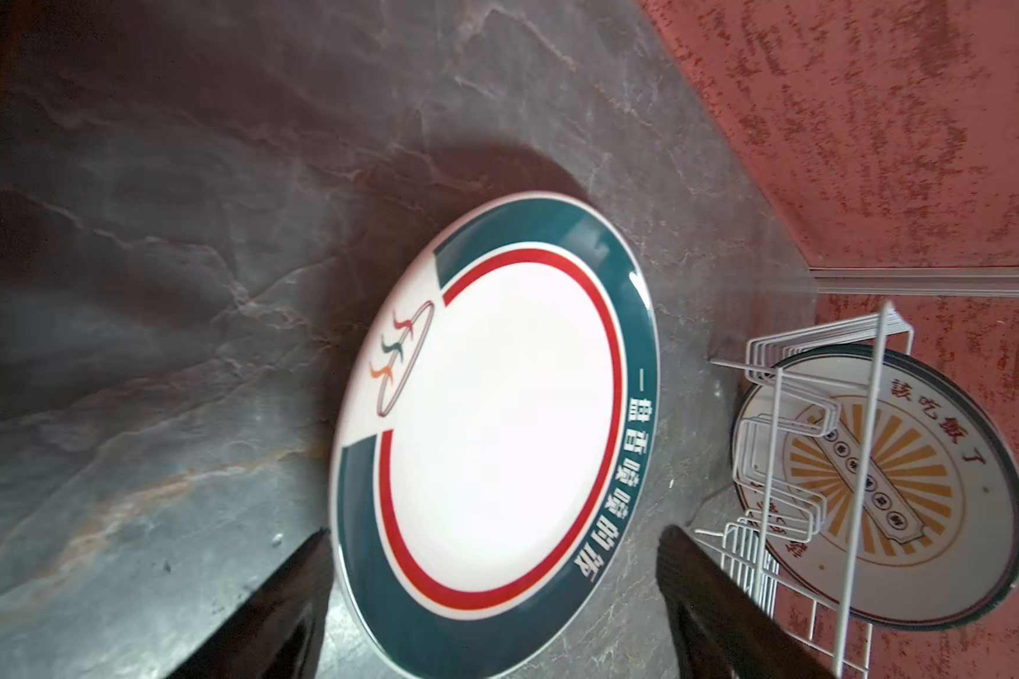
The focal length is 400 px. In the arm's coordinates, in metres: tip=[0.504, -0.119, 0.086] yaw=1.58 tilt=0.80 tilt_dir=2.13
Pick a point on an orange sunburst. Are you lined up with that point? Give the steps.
Orange sunburst: pixel (875, 493)
Going straight down, the gripper lands at: (380, 472)
Offset right in the image: about 0.371 m
Offset up in the image: about -0.094 m
Image right, in the arm's axes = (cos(yaw), sin(yaw)) = (cos(1.58), sin(1.58)) = (-0.009, 1.000)
Image up, in the arm's axes = (-sin(yaw), cos(yaw)) = (-1.000, -0.009)
Move = offset right * image right + offset up * image up = 0.371 * (-0.009, 1.000) + (-0.094) * (-1.000, -0.009) = (0.091, 0.372) m
Goal = tip + move = (0.504, -0.119) + (0.091, 0.372) = (0.595, 0.253) m
Length of the move = sqrt(0.091^2 + 0.372^2) = 0.383 m
Lined up (within 0.02 m)? 0.383 >= 0.02, so no
